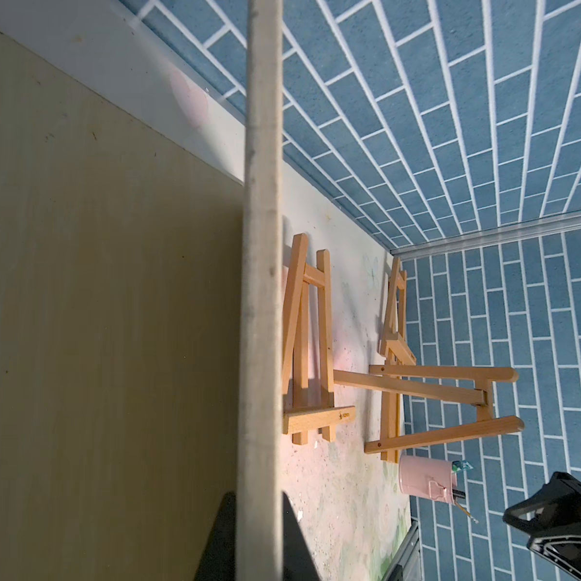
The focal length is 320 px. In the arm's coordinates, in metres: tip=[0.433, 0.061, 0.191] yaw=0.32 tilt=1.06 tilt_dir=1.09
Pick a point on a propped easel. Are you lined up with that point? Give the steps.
Propped easel: pixel (305, 418)
Where the gripper would land, going straight down: (33, 434)
Error right in the image ≈ 0.274 m
Error up in the image ≈ -0.016 m, after correcting for the viewing angle (in raw pixels, the point is above the landing spot)
Image right, in the arm's axes = (cos(yaw), sin(yaw)) = (cos(0.32), sin(0.32)) = (0.949, 0.315)
Image up, in the arm's axes = (-sin(yaw), cos(yaw)) = (-0.315, 0.949)
Move = error right · image right + error up · image up = 0.274 · (0.949, 0.315) + (-0.016) · (-0.315, 0.949) = (0.265, 0.071) m
Target = tip + move = (0.433, 0.061) + (0.265, 0.071) = (0.698, 0.132) m
Distance to move = √(0.265² + 0.071²) = 0.274 m
Lined up (within 0.02 m)? 0.274 ≥ 0.02, so no
